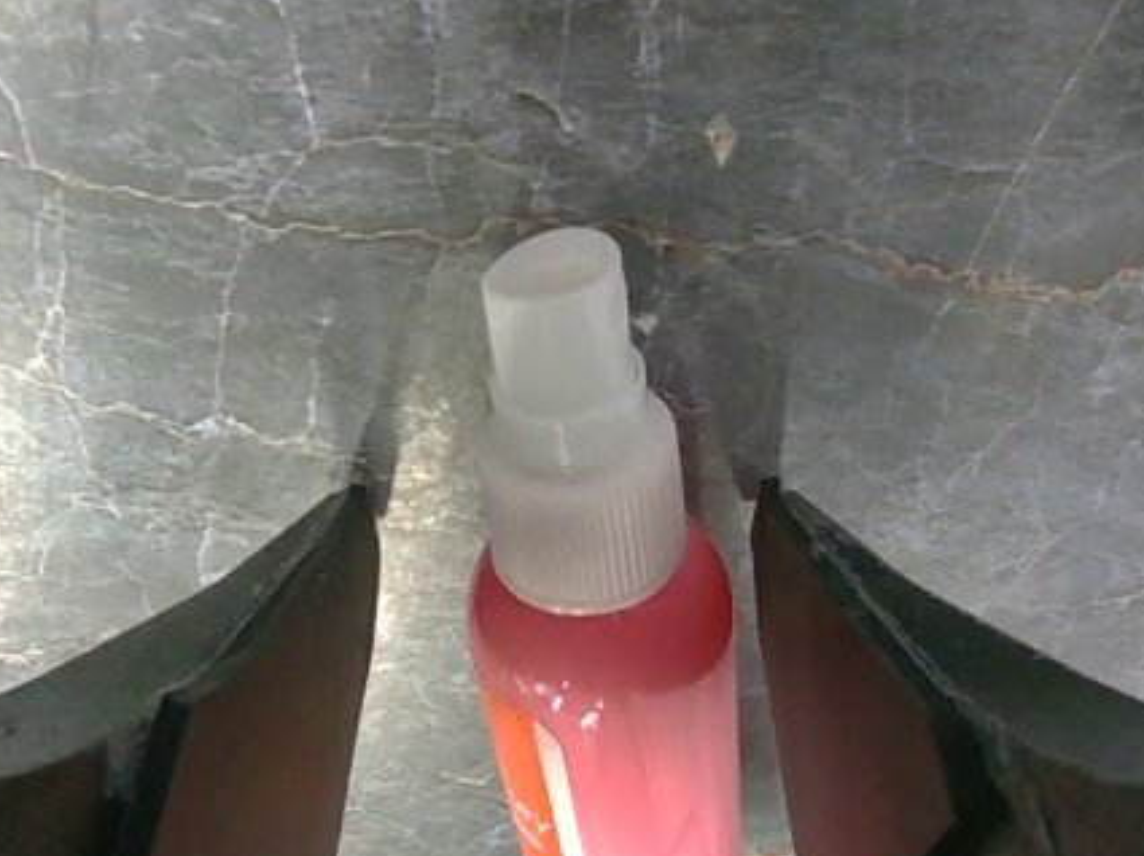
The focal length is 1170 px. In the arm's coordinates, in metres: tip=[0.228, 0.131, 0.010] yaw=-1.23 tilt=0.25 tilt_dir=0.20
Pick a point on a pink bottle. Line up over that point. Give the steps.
Pink bottle: at (601, 593)
Where the gripper would land: (563, 514)
Offset right in the picture ≈ 0.003 m
Offset up in the picture ≈ 0.006 m (measured in the arm's xy plane; from this camera angle, the point appears below the landing spot)
Picture right, in the arm's axes = (cos(yaw), sin(yaw)) = (cos(-1.23), sin(-1.23)) = (0.334, -0.942)
Picture up, in the arm's axes = (-sin(yaw), cos(yaw)) = (0.942, 0.334)
Move = offset right × picture right + offset up × picture up = 0.003 × (0.334, -0.942) + 0.006 × (0.942, 0.334) = (0.007, -0.001) m
Goal = tip + move = (0.228, 0.131) + (0.007, -0.001) = (0.235, 0.130) m
Distance to move = √(0.007² + (-0.001)²) = 0.007 m
Lined up before moving (within 0.02 m)? 0.007 < 0.02, so yes
